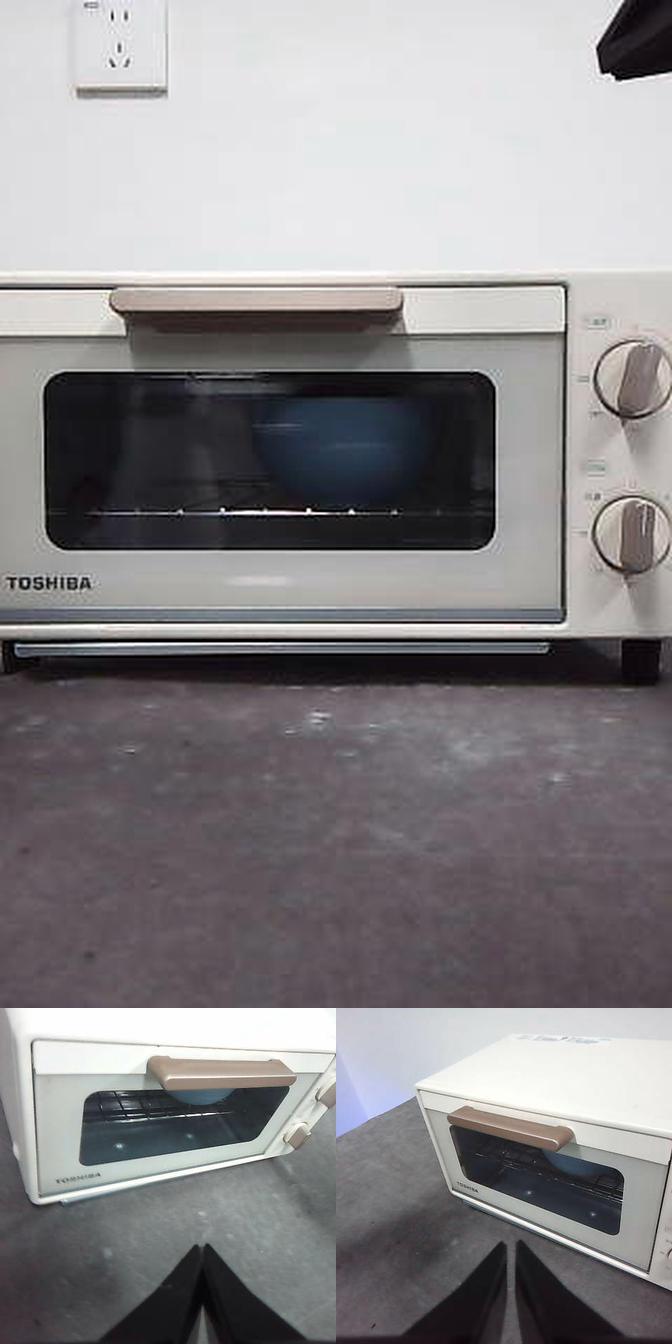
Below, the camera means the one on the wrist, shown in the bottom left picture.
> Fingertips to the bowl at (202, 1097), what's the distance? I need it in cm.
Around 19.9 cm
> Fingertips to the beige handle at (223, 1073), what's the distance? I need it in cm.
Around 16.3 cm
